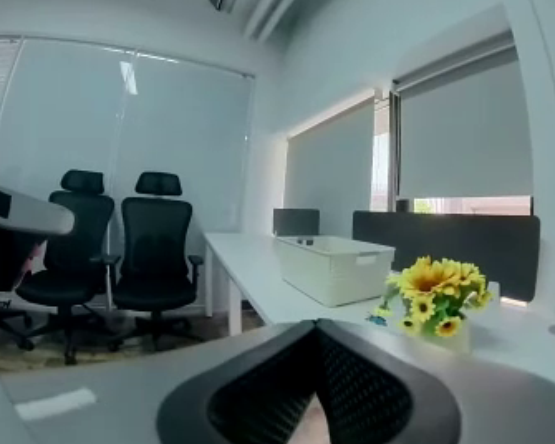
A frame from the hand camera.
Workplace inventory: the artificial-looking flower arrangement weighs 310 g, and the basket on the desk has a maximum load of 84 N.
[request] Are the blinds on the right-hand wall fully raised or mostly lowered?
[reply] The blinds on the right-hand wall are mostly lowered.
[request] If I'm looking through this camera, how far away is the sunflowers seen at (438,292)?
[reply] 1.0 ft
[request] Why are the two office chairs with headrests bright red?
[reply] The two office chairs with headrests are not red; they are black.
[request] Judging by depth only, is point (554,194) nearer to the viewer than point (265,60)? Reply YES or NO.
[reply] YES
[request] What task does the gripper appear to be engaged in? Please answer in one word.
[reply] Reaching
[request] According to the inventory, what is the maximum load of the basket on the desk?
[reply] The maximum load of the basket on the desk is 84 N.
